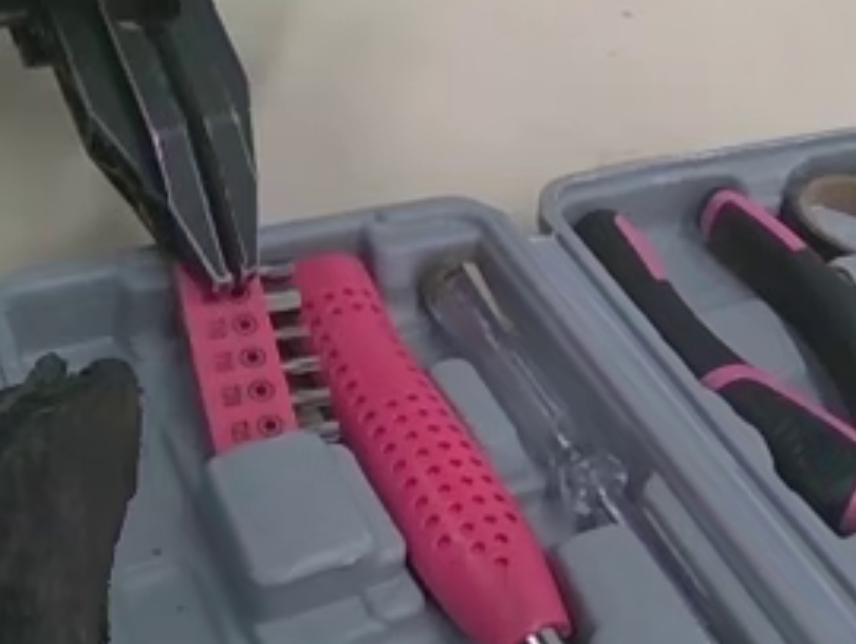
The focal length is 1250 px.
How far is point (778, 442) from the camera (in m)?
0.252
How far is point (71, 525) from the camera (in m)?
0.084
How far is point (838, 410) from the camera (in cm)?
26.9
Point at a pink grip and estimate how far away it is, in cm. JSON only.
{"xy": [473, 553], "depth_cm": 21.2}
